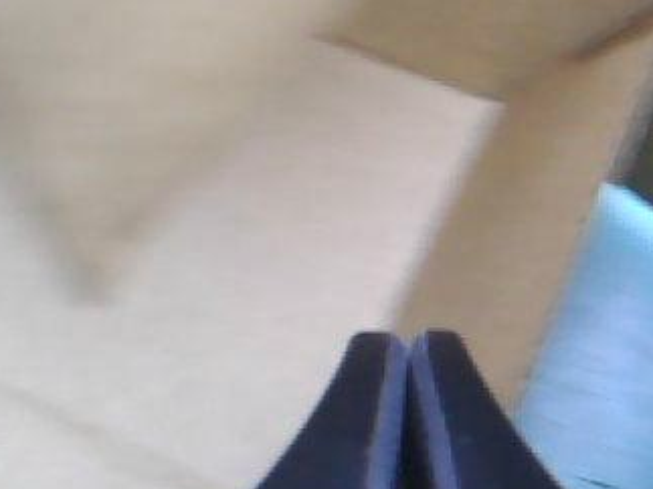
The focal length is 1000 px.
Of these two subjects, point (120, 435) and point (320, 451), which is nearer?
point (320, 451)

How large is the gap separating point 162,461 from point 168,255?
0.044 m

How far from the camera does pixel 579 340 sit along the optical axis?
217mm

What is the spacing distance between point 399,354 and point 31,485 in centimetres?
13.3

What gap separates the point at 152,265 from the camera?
229 mm

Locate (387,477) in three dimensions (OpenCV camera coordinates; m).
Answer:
(0.005, 0.020, 0.089)

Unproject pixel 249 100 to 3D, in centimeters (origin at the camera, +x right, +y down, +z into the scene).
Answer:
(-1.8, -3.4, 23.7)

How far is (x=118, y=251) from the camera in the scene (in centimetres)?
23.1

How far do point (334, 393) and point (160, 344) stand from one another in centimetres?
12.6

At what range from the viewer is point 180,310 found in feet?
0.739

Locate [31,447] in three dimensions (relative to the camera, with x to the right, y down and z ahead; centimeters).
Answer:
(-6.1, 4.2, 22.1)

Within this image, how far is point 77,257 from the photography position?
231 mm

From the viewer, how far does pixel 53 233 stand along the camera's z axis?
0.766 feet

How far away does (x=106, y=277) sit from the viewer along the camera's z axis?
0.229 meters

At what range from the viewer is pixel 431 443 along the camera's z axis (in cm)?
9.4

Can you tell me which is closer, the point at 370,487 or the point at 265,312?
the point at 370,487

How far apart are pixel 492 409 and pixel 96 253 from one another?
14.9 cm

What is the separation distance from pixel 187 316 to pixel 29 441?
1.60 inches

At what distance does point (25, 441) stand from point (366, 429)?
0.144m

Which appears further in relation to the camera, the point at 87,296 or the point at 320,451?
the point at 87,296

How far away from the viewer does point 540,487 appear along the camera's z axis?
0.086 m
